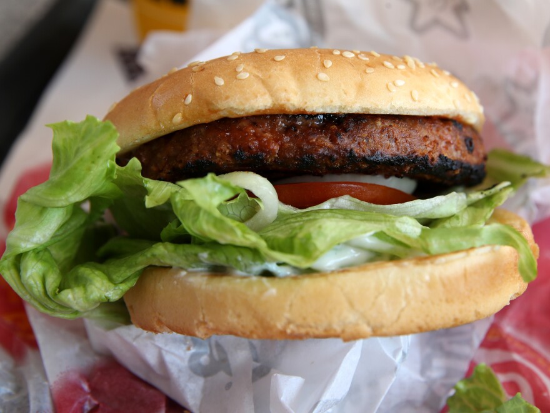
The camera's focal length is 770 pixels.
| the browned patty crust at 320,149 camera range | 0.223 meters |
